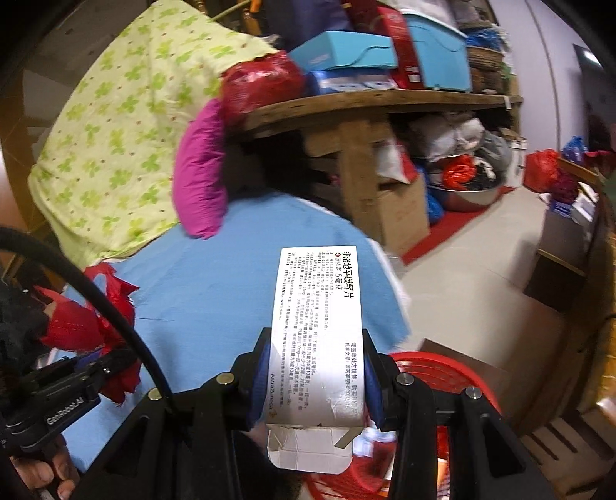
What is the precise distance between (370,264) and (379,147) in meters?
0.50

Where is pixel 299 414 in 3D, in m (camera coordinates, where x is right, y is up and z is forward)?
(-0.005, -0.058, 0.083)

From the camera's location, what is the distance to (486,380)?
0.31m

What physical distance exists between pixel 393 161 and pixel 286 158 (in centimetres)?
56.1

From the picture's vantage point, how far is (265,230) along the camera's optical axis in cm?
50.7

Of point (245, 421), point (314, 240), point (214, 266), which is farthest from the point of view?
point (214, 266)

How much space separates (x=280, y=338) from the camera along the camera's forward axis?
0.11 meters

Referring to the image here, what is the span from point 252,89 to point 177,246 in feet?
1.53

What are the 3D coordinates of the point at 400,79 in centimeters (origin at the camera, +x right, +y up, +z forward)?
(26.7, 57.7, 50.4)

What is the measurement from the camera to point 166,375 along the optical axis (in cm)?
26.8

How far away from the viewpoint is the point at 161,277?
48.0 cm

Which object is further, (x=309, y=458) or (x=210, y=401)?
(x=309, y=458)

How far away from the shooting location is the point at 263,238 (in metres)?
0.48

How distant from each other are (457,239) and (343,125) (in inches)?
30.11

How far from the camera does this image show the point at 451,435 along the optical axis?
0.06m

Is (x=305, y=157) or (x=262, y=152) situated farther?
(x=262, y=152)

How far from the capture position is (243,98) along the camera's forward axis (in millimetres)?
409
